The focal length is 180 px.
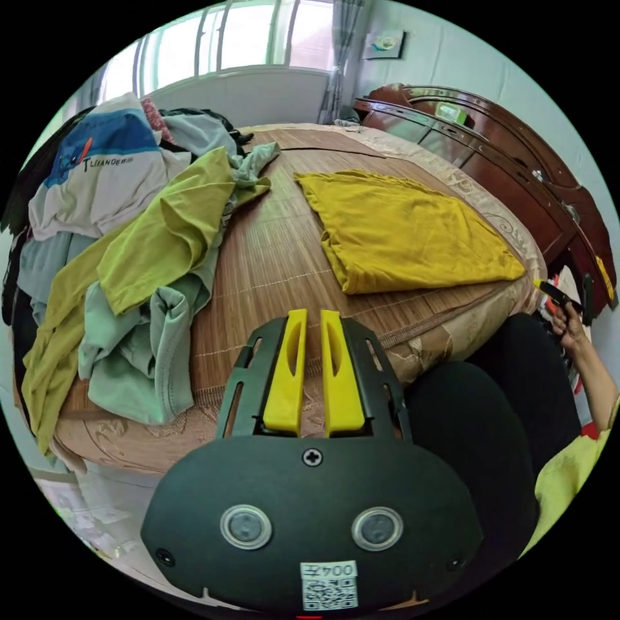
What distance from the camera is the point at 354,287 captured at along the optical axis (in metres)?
0.228

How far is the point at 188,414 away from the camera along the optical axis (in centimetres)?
14.9

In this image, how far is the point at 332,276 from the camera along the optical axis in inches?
9.97

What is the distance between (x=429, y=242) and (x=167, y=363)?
459 mm

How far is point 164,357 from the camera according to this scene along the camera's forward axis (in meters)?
0.136

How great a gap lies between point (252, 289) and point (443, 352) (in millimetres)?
288

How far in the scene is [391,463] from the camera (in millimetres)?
42

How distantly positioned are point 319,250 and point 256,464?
28.1 centimetres

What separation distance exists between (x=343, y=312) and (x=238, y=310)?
13.1 centimetres

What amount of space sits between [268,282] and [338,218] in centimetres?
18.4

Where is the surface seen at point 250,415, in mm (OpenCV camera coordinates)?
(-24, 39, 61)

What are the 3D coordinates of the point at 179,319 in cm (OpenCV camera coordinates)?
(-13.1, 0.4, 14.8)

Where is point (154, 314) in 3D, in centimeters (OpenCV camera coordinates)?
(-16.3, 0.0, 14.2)

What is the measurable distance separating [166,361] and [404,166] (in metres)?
1.118

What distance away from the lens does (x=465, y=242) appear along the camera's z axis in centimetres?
34.5

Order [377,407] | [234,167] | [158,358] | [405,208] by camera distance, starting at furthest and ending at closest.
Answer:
1. [405,208]
2. [234,167]
3. [158,358]
4. [377,407]

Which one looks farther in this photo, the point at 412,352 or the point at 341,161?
the point at 341,161

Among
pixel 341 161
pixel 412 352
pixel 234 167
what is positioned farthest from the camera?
pixel 341 161

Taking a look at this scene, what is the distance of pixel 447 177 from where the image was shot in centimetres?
64.9

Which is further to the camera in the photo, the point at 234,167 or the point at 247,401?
the point at 234,167

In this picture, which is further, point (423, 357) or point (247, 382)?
point (423, 357)

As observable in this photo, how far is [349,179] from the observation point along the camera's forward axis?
1.381 ft

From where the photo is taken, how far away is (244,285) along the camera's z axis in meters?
0.236
